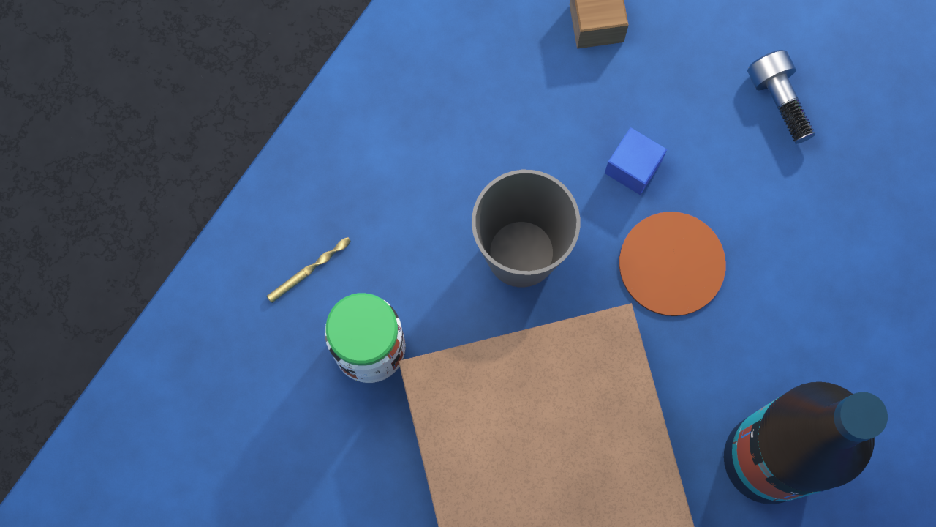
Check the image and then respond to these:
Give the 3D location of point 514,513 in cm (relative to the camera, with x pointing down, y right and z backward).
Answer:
(19.7, 3.7, -113.9)

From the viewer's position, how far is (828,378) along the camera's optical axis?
1226mm

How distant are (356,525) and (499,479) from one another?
0.452ft

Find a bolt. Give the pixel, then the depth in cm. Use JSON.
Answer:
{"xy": [782, 91], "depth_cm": 125.3}

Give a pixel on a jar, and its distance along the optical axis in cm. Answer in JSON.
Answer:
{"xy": [365, 337], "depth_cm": 113.6}

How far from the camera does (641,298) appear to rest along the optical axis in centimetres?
123.8

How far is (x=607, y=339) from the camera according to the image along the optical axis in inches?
46.06

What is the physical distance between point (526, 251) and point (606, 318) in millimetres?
111

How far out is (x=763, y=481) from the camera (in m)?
1.10

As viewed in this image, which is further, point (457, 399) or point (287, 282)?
point (287, 282)

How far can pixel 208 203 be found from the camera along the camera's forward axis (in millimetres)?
2204

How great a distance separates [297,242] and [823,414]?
495 mm

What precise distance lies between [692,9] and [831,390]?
429 millimetres

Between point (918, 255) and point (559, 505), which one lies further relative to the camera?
point (918, 255)

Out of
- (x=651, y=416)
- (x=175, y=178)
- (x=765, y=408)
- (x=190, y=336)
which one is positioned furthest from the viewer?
(x=175, y=178)

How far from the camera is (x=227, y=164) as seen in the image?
7.278ft

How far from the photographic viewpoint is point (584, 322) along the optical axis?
1.17 m

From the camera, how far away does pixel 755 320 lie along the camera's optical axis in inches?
48.71

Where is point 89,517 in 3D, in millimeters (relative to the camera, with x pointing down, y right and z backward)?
(211, -314, -1202)
